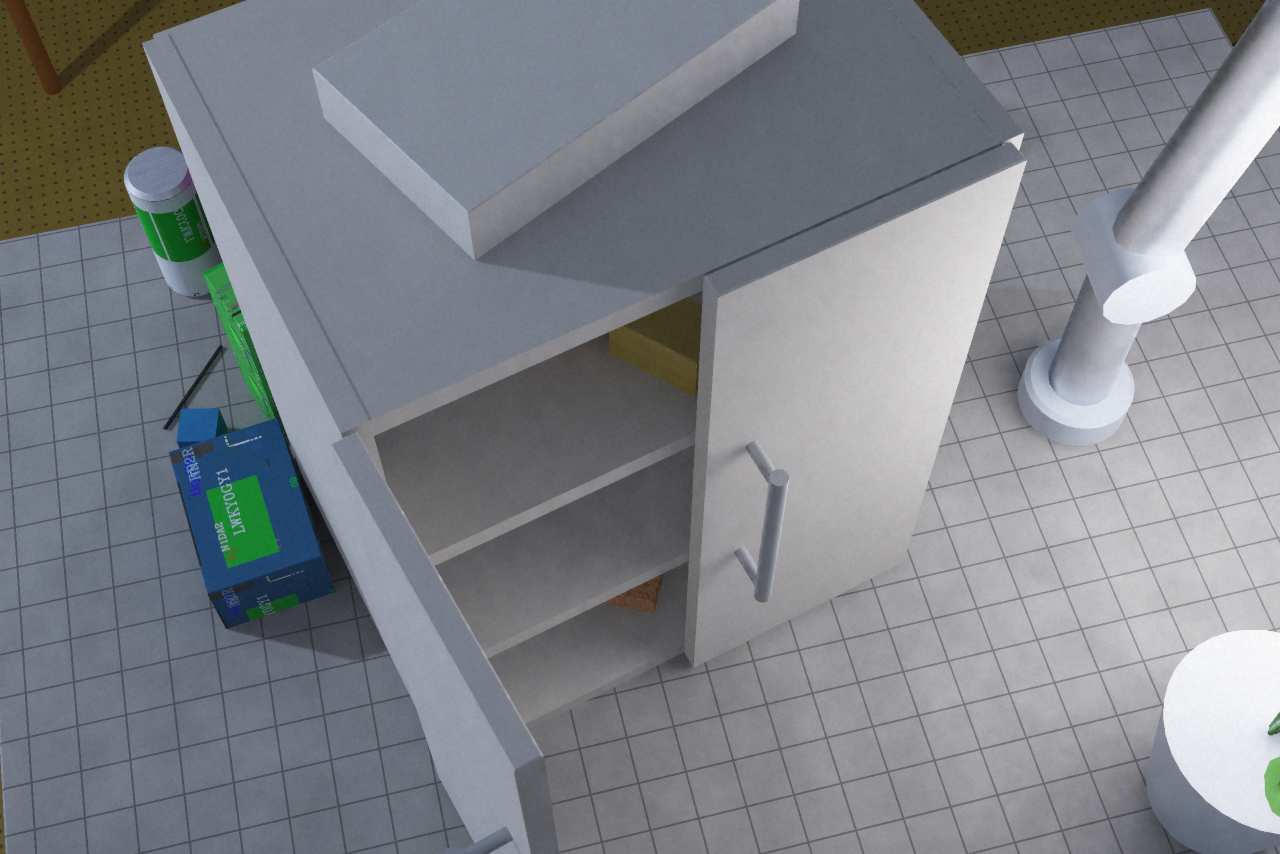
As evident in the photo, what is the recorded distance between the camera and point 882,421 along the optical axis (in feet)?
3.32

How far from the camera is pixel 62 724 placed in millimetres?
1182

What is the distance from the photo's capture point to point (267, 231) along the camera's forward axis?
2.676ft

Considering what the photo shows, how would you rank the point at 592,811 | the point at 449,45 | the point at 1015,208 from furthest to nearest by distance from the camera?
the point at 1015,208, the point at 592,811, the point at 449,45

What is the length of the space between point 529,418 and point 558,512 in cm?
15.3

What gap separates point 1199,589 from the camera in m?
1.23

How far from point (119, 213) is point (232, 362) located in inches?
52.67

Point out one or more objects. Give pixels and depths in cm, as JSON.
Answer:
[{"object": "can", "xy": [172, 218], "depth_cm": 127.4}]

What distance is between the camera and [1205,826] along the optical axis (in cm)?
106.8

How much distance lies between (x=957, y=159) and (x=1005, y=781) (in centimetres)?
50.7

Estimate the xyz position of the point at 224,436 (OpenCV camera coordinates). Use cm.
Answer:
(-30.7, 0.7, 123.0)

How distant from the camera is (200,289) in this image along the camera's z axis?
4.447ft

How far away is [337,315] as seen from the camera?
0.79 m

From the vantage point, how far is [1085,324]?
46.99 inches

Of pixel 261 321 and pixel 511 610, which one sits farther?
pixel 511 610

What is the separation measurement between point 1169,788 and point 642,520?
1.259ft

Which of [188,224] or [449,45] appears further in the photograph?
[188,224]

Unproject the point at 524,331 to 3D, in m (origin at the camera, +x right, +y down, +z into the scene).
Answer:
(-0.054, -0.045, 0.786)
